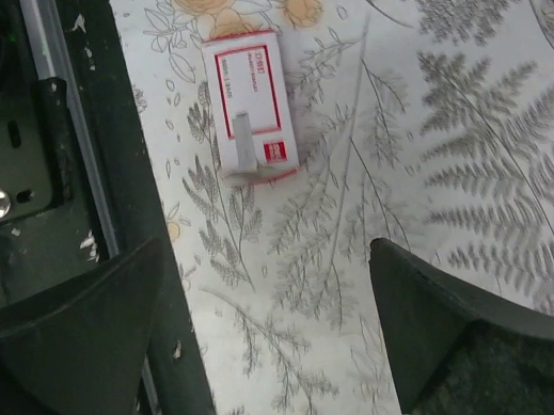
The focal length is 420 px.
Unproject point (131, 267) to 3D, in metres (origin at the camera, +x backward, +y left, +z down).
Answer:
(-0.115, 0.040, 0.016)

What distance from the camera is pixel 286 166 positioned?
0.658 ft

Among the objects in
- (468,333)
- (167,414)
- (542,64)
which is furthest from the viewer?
(167,414)

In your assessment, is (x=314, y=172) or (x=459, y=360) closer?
(x=459, y=360)

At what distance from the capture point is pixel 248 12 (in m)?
0.216

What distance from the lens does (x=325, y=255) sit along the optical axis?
0.699ft

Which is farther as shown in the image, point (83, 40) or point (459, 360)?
point (83, 40)

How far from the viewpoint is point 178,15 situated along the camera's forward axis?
0.221 metres

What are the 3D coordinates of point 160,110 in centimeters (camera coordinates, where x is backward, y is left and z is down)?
(-22.3, 6.3, -5.3)

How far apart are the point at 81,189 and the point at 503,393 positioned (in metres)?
0.221

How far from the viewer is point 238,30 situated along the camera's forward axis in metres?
0.217

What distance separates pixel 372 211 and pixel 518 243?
0.070 meters

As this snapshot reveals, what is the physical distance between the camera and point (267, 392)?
0.717ft

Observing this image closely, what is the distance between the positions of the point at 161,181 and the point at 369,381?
0.487 ft

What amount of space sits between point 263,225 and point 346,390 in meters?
0.093

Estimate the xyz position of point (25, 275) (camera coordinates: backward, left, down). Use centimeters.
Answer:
(-23.4, 14.4, 3.9)

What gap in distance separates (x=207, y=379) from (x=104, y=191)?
0.119 m

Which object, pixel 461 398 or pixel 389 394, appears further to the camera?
pixel 389 394

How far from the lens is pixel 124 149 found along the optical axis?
9.10 inches

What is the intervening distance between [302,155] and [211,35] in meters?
0.081

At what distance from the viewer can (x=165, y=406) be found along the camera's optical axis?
23.2 cm

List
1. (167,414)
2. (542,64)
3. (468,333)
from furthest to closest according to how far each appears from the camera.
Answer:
(167,414), (542,64), (468,333)

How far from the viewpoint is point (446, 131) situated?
0.668ft
